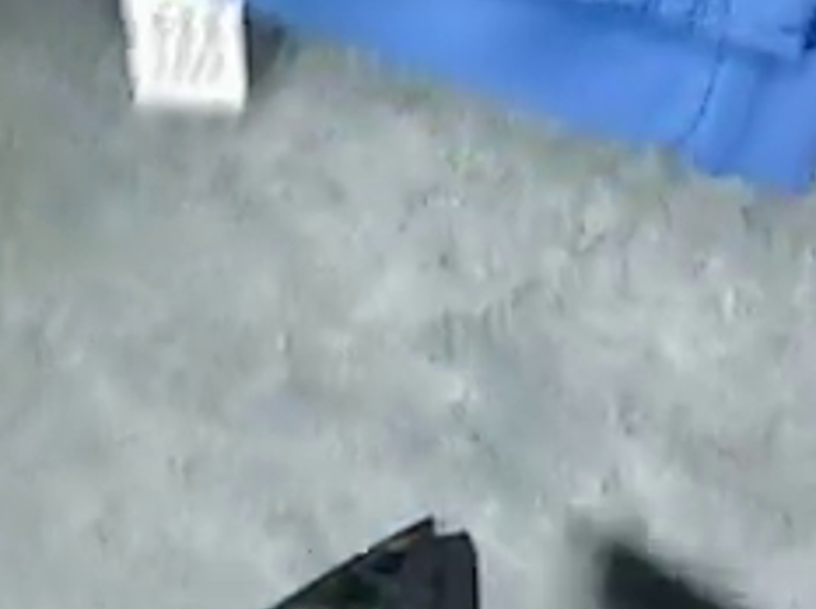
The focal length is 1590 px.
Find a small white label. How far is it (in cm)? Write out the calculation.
Position in the image: (183, 19)
Edge pixels: (127, 35), (243, 35)
Apparent span = 243 − 127 = 116 px
True span ≈ 1.4 cm
Distance = focal length × true span ÷ apparent span = 1590 × 1.4 ÷ 116 = 19.2 cm
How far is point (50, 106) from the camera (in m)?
0.203
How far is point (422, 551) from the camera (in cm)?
13.5
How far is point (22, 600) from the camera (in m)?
0.223
